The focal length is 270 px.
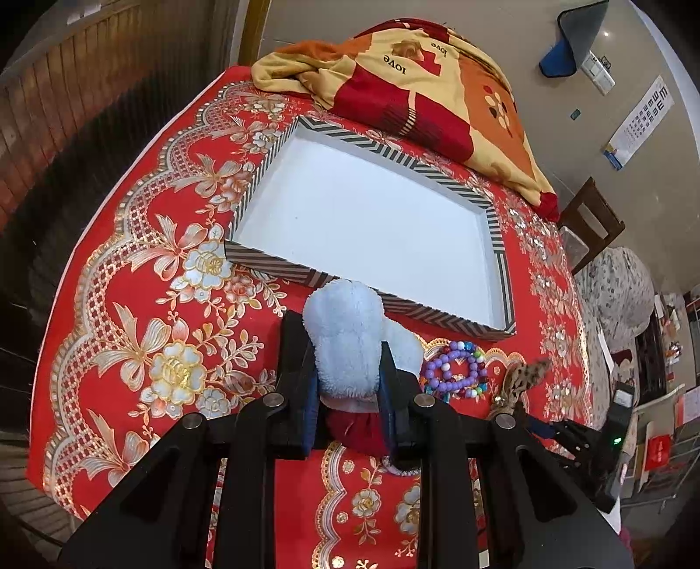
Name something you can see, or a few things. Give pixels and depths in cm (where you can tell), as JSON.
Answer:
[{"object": "fluffy pale-blue scrunchie", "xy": [345, 332], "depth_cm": 11.0}, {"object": "striped box", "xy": [280, 256]}]

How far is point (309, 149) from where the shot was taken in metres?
0.33

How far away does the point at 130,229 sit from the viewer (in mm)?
210

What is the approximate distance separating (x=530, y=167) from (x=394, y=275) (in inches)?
22.43

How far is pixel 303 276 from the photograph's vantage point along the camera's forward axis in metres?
0.23

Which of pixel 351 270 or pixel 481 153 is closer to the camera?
pixel 351 270

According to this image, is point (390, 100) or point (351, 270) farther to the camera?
point (390, 100)

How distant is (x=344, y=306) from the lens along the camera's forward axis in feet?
0.36

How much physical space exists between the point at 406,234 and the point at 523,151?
1.703 feet

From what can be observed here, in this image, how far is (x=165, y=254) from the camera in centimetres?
21.5

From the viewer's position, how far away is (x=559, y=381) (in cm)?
32.8

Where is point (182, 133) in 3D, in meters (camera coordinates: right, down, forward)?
(-0.228, -0.212, 0.279)

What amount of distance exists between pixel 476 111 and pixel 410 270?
45.7 centimetres

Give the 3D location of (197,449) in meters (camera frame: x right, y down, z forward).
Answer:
(-0.038, 0.042, 0.053)

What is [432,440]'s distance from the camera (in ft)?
0.20

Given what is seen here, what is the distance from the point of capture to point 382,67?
15.40 inches

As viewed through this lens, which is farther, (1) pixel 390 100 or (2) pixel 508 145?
(2) pixel 508 145

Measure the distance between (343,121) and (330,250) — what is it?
0.27 metres
